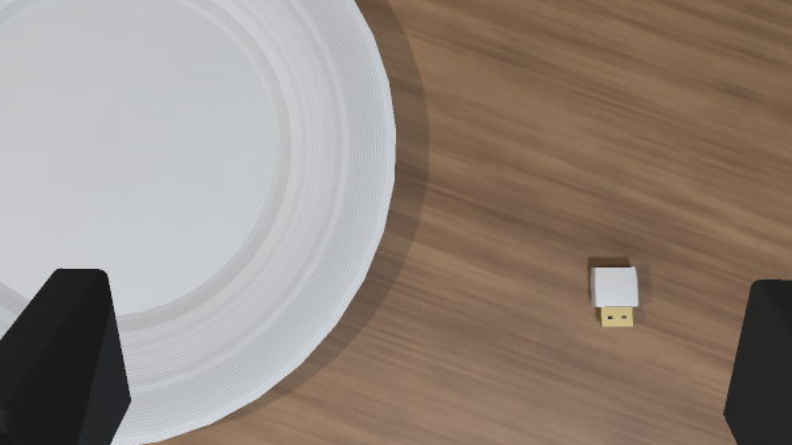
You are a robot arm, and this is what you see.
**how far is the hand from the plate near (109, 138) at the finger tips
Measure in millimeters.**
304 mm

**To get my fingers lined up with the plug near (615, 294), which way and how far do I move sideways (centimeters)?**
right 8.6 cm

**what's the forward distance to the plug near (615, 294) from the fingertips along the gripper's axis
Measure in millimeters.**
228 mm

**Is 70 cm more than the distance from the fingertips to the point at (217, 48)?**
yep

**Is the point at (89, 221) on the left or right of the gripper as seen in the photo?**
left

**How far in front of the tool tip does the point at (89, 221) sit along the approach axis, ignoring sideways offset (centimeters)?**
23.4 cm

